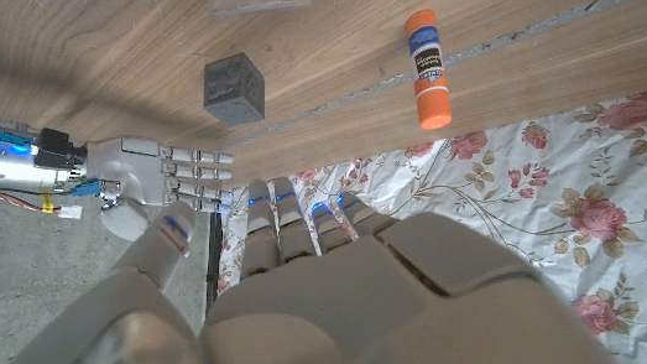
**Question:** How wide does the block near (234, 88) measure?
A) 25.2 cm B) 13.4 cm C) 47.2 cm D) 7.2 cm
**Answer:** D)

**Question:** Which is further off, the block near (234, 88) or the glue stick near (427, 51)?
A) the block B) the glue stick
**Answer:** A)

